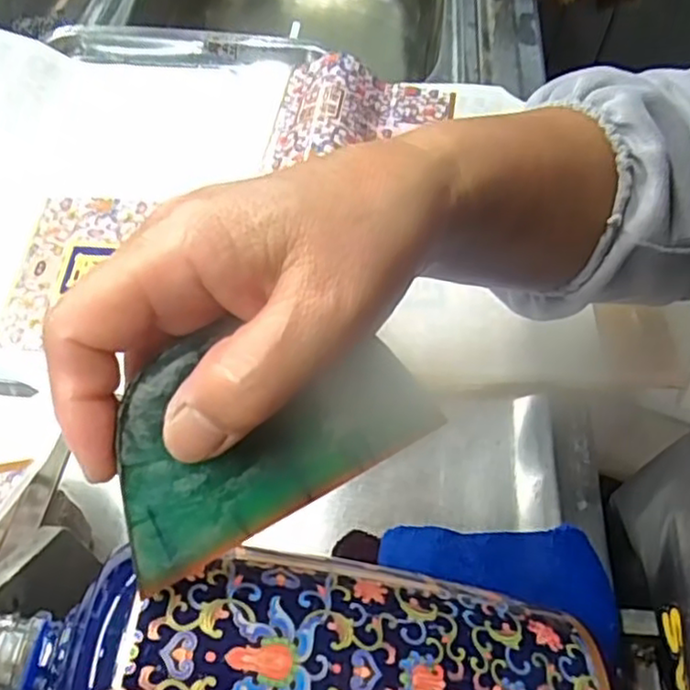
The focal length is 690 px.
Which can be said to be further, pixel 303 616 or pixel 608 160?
pixel 608 160

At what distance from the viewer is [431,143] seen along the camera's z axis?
0.218 meters

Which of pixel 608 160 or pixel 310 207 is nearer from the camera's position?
pixel 310 207

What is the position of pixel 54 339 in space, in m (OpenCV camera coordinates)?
(-0.074, -0.002, 0.176)

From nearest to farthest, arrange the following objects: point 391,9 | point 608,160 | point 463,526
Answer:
point 608,160 < point 463,526 < point 391,9

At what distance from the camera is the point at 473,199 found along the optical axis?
0.218 meters

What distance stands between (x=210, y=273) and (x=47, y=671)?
13.0cm

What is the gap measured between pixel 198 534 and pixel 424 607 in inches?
3.01

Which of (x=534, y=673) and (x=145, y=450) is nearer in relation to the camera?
(x=145, y=450)

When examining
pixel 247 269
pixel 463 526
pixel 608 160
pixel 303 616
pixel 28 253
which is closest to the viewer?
pixel 247 269

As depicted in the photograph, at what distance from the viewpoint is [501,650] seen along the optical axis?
0.213 meters

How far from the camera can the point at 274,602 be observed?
0.200 meters

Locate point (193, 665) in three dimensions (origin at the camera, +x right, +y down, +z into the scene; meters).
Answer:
(-0.040, 0.085, 0.184)

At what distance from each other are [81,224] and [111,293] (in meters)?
0.323

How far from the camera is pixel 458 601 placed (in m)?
0.224

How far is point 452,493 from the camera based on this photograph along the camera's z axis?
0.375 meters

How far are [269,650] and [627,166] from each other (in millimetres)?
219

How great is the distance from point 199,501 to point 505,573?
0.153 m

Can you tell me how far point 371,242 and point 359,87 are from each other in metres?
0.404

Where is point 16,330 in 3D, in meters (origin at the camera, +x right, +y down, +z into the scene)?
(-0.194, -0.008, 0.411)

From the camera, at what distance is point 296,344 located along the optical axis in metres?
0.174

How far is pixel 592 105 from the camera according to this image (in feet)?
0.926

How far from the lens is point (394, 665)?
19.8cm
